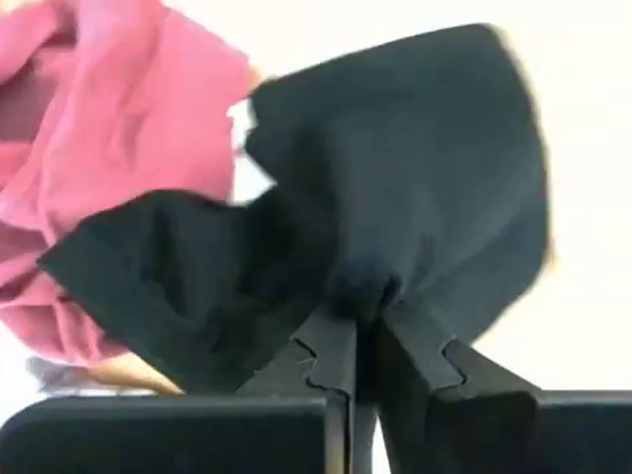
sensor-to-point at (437, 381) distance	6.1cm.
sensor-to-point at (249, 245) distance	17.5cm.
viewer distance to the point at (614, 258)	21.9cm.
